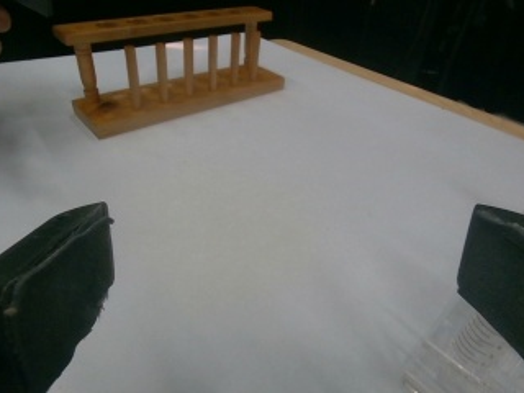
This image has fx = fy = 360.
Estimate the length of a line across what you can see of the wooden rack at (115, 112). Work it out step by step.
True size ≈ 19.8 cm
Edges: (82, 81), (259, 46)
Size in pixels = √((259 − 82)² + (81 − 46)²) = 180 px
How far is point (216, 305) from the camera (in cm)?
19.5
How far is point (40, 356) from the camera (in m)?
0.061
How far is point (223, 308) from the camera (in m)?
0.193
